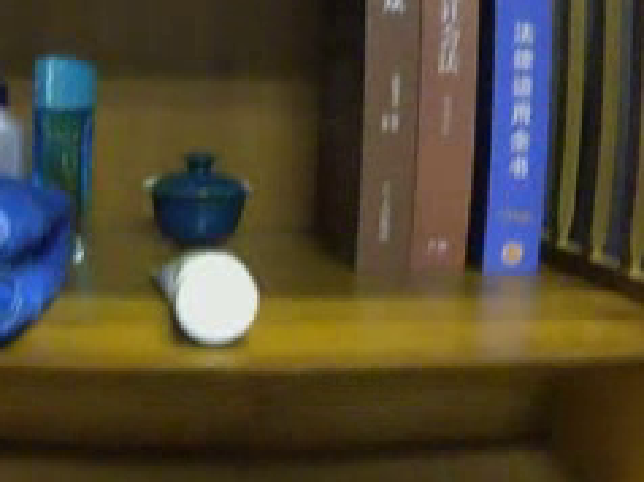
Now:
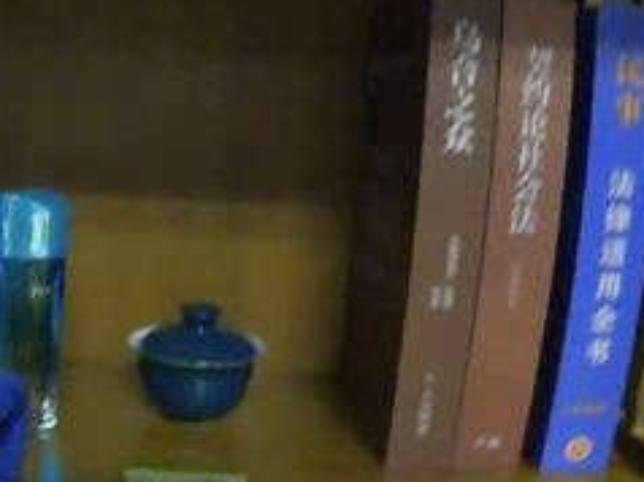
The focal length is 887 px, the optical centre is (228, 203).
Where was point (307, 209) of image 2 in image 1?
[282, 85]
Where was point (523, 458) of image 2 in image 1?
[468, 260]
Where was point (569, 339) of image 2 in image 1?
[494, 159]
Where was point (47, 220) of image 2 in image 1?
[78, 77]
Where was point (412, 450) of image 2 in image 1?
[376, 254]
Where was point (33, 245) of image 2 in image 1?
[67, 97]
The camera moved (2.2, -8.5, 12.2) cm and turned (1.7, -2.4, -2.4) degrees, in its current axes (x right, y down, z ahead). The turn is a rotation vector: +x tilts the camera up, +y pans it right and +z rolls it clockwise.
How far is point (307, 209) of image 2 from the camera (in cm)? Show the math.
Match in image 1: (282, 85)
Lens distortion: too large to triangulate
Depth by eye: about 57.2 cm
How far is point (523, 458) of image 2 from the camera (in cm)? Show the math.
Match in image 1: (468, 260)
Lens distortion: too large to triangulate
Depth by eye: about 43.4 cm
